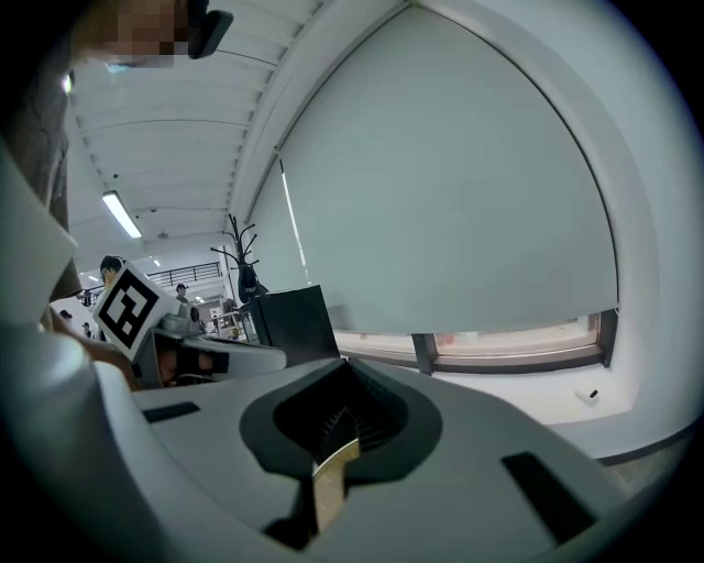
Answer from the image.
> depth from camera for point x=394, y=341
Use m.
about 1.267 m
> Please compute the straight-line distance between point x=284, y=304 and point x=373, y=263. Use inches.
about 19.6 in
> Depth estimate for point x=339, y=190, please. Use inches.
about 37.2 in
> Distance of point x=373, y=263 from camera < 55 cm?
no
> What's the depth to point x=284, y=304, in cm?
about 76.1 cm
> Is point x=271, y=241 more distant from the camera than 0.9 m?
yes
